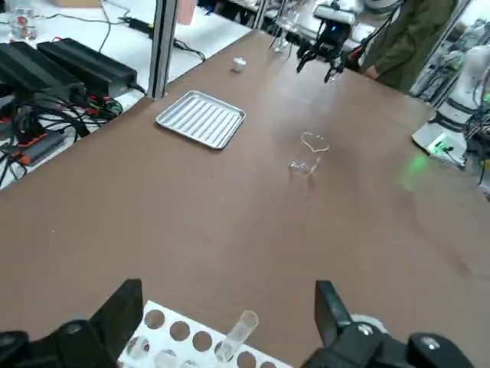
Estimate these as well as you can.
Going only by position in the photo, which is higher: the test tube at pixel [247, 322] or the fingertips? the fingertips
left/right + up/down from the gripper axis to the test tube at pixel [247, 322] 0.007 metres to the right, 0.106 metres down
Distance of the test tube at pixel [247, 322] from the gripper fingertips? about 0.173 metres
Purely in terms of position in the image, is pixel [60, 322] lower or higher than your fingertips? lower
